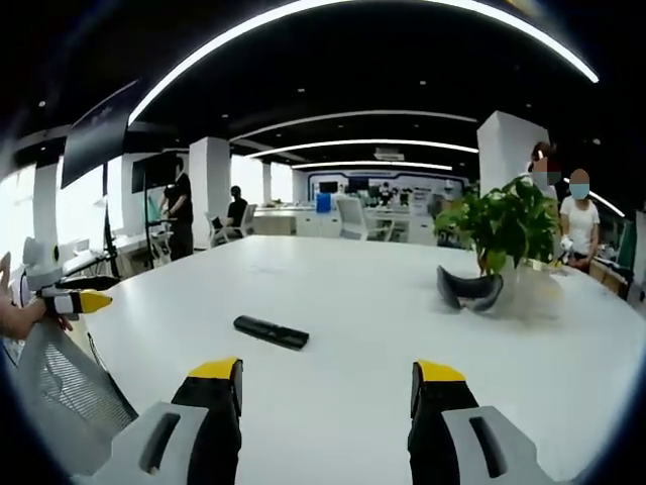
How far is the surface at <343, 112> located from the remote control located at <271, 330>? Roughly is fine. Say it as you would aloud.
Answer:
Three hundred fifty-two centimetres
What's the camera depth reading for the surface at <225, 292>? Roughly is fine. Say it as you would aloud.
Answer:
Fifty-two centimetres
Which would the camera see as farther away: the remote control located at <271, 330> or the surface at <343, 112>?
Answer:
The surface at <343, 112>
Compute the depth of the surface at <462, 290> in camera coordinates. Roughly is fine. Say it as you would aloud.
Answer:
Forty-two centimetres
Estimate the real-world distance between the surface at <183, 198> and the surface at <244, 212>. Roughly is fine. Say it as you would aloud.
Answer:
Ninety centimetres
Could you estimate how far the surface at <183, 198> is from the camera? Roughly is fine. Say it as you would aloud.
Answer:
Two hundred nine centimetres
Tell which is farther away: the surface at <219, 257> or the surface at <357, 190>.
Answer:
The surface at <357, 190>
